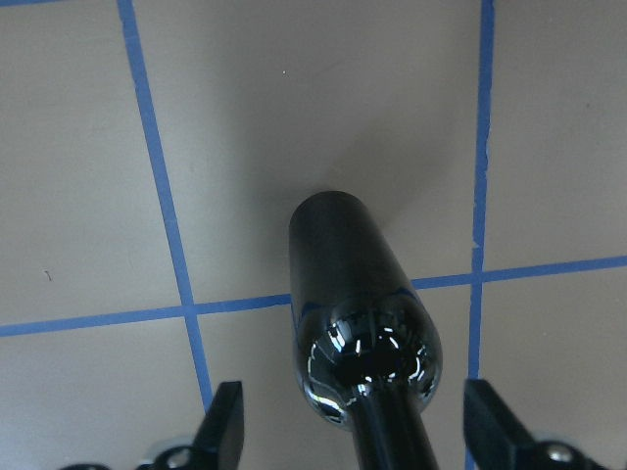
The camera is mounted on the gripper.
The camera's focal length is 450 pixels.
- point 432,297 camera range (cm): 38.2
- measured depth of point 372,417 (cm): 15.7
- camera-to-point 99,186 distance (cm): 33.3
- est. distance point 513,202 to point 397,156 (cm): 10.2
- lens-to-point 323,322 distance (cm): 19.0
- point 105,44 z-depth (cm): 30.1
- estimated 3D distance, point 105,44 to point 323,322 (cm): 24.4
